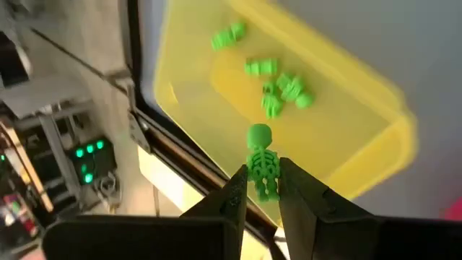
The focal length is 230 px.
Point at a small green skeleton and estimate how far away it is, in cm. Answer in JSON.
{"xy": [262, 160], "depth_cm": 9.6}
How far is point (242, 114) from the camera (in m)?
0.260
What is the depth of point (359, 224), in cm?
3.9
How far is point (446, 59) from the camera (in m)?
0.141
